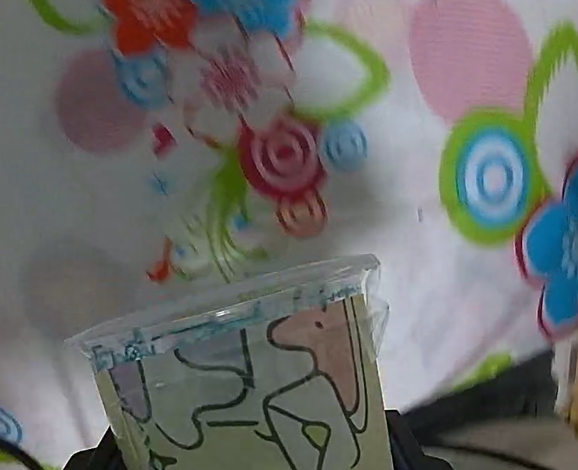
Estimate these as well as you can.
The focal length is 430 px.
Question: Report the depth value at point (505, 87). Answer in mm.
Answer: 147 mm

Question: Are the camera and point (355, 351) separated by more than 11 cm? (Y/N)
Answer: N

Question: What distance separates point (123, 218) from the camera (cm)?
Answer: 14.2 cm

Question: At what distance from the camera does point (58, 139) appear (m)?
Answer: 0.131 m

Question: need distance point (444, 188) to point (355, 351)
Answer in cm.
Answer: 9.5 cm

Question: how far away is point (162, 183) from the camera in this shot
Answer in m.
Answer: 0.141 m

